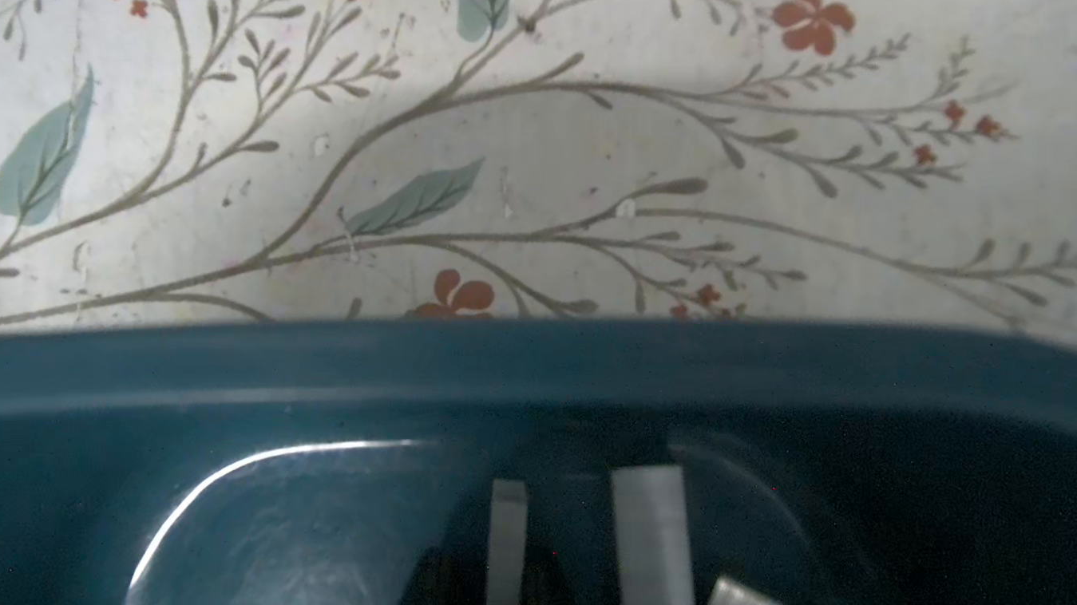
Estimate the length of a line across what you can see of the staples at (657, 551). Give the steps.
Physical size ≈ 1.3 cm
Edges: (616, 555), (690, 549)
Apparent size = √((690 − 616)² + (555 − 549)²) = 74 px
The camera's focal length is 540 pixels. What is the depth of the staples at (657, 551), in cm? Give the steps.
Depth = focal length × physical size ÷ apparent size = 540 × 1.3 ÷ 74 = 9.5 cm
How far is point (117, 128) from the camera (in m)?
0.111
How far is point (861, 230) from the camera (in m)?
0.104
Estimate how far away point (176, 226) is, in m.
0.109
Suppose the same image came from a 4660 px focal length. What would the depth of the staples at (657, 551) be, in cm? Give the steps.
Depth = focal length × physical size ÷ apparent size = 4660 × 1.3 ÷ 74 = 81.9 cm
